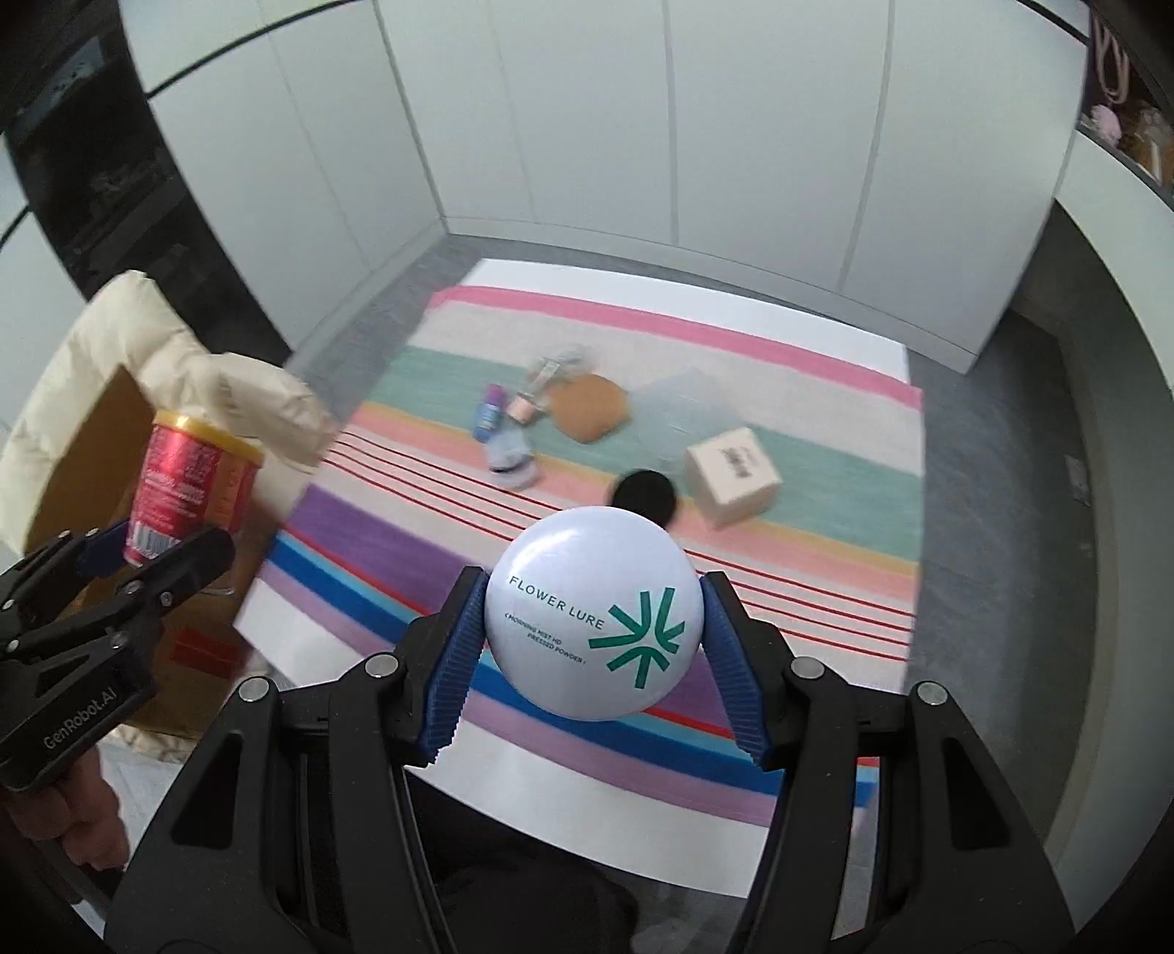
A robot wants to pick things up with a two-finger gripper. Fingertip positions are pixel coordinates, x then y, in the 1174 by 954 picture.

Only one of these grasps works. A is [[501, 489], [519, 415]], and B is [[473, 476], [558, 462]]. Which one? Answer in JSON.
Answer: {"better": "B", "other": "blocked"}

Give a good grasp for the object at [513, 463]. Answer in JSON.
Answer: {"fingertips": [[475, 457], [542, 437]]}

